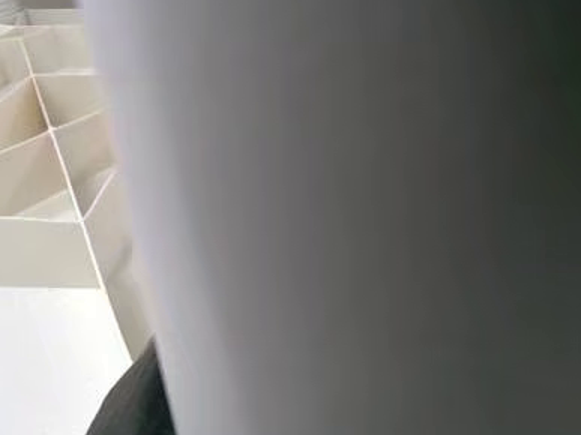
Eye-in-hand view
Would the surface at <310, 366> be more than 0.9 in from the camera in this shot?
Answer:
Yep
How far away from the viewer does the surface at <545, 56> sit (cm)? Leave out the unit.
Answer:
3.9
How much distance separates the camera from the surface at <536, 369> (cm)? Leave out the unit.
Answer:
5.1
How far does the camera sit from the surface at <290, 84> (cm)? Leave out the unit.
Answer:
4.3
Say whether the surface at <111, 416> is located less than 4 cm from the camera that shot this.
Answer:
Nope
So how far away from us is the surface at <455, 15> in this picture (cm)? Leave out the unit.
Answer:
3.9
